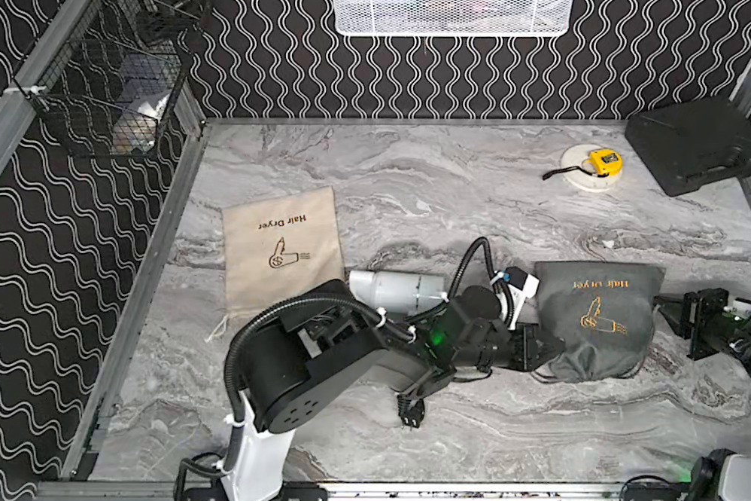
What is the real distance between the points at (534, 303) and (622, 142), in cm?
44.3
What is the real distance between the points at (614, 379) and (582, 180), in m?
0.403
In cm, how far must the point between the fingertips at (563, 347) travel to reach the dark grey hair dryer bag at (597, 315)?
7.9
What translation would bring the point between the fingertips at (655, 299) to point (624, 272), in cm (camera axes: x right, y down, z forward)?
-4.4, -4.1, 2.2
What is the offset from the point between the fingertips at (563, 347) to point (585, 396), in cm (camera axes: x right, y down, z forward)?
3.8, 7.9, 1.3
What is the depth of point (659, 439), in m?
0.827
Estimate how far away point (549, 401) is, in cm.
86.2
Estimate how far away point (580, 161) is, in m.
1.151
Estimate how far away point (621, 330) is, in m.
0.859
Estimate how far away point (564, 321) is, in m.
0.890
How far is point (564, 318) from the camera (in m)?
0.899
